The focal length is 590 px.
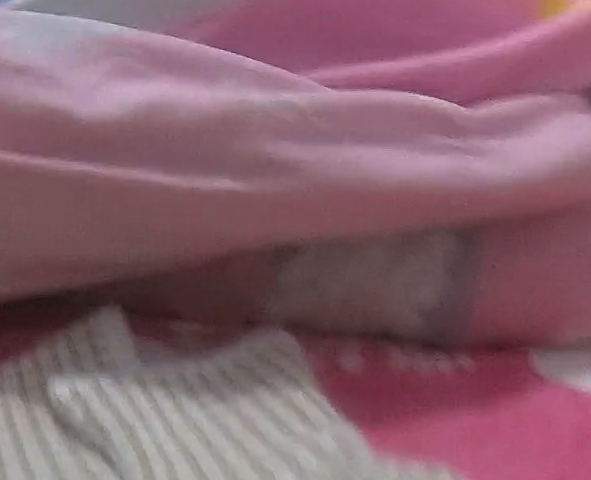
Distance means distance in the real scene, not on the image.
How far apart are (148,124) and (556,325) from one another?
11.19 inches

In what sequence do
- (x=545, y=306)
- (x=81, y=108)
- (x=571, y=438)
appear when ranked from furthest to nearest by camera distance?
(x=545, y=306)
(x=571, y=438)
(x=81, y=108)

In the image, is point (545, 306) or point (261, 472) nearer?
point (261, 472)

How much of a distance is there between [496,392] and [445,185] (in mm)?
140

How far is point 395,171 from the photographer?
0.828 feet

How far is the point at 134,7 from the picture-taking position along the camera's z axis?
245mm

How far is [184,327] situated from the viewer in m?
0.377

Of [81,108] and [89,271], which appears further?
[89,271]

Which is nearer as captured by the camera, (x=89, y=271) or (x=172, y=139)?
(x=172, y=139)

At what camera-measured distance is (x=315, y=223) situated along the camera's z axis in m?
0.273

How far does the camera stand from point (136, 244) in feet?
0.907

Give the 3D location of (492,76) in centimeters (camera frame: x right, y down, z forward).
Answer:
(10.0, -8.5, 28.7)

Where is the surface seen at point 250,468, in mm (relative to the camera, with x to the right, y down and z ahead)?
(-17, 93, 233)

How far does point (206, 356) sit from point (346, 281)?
0.333 feet

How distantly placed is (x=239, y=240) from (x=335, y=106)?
8.1 cm

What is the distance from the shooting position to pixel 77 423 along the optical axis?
0.251m

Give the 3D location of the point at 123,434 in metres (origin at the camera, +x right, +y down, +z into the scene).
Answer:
(-0.074, 0.083, 0.241)

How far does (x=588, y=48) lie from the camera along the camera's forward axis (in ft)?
1.034

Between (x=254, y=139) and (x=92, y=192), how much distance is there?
7.1 cm

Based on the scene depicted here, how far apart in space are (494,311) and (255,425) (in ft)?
0.593

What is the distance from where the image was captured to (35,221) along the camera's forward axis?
0.257 metres

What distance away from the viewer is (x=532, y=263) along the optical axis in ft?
1.138

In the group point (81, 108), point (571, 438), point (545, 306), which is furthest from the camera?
point (545, 306)
